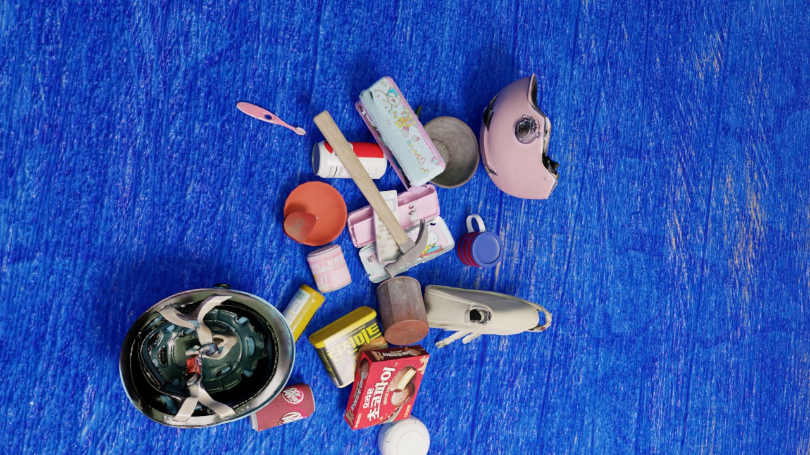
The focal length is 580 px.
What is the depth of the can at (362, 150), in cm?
111.6
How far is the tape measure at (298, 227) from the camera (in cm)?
106.6
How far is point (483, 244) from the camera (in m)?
1.19
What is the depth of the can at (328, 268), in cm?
110.1
